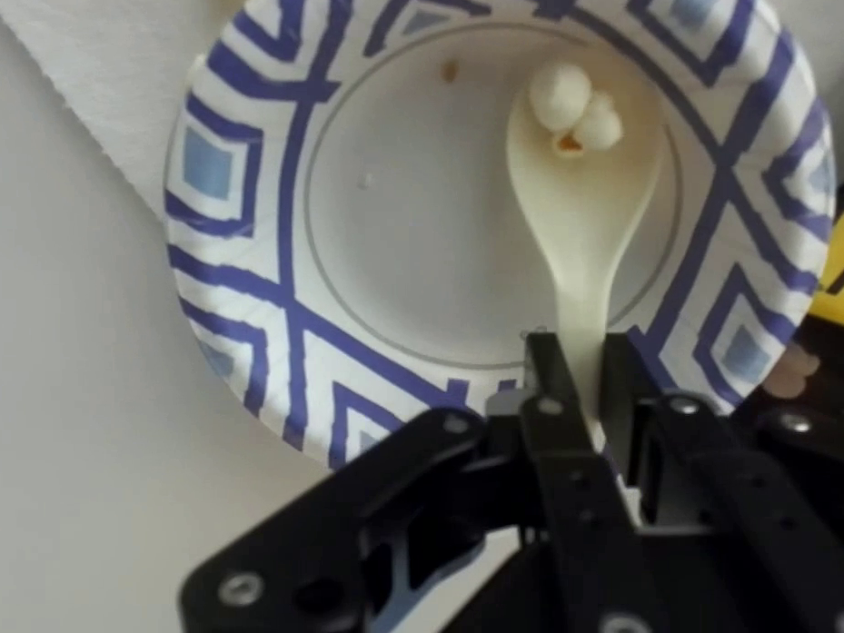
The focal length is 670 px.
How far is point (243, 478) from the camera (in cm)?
23.4
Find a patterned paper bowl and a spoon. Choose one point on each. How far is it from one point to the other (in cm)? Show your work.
Patterned paper bowl: pixel (362, 272), depth ≈ 18.5 cm
Spoon: pixel (583, 195), depth ≈ 16.5 cm
Offset in the image plane ≈ 6.0 cm
Depth offset = 18.5 - 16.5 = 2.0 cm
Total distance = sqrt(offset in the image plane^2 + depth offset^2) = sqrt(6.0^2 + 2.0^2) = 6.3 cm
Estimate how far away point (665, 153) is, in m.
0.165
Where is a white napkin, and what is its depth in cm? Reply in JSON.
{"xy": [114, 34], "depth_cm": 15.6}
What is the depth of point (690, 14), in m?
0.131
